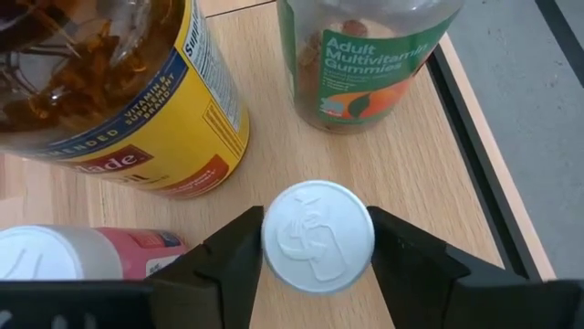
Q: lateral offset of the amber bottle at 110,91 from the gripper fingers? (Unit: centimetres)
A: 5.2cm to the left
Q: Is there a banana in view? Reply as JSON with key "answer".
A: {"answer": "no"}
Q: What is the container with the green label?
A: A bottle of adult multivitamin gummies
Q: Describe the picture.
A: A black gripper is positioned around a round white cap on a wooden surface, with an amber bottle with a yellow label, a clear gummy vitamin bottle and a red and white bottle nearby.
